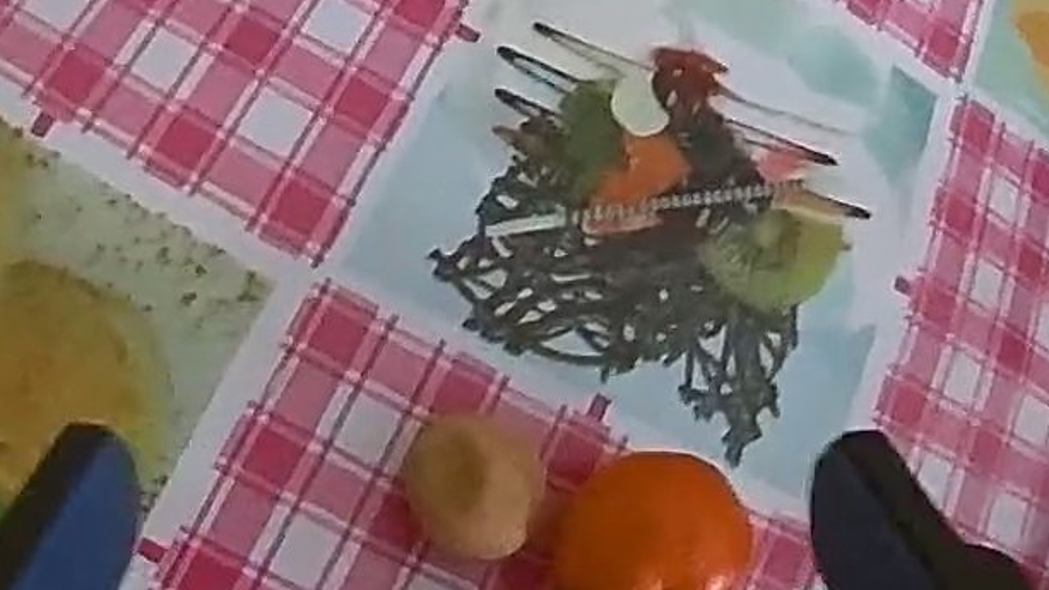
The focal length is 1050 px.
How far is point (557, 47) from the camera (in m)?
0.232
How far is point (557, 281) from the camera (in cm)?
21.3
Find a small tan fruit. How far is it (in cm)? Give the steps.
Location: (468, 472)
Endpoints: (449, 552), (493, 419)
Apparent size = √((493 - 449)² + (552 - 419)²) = 140 px
Actual size ≈ 2.5 cm
Depth = focal length · actual size / apparent size = 1050 · 2.5 / 140 = 18.8 cm
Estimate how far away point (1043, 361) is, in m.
0.237
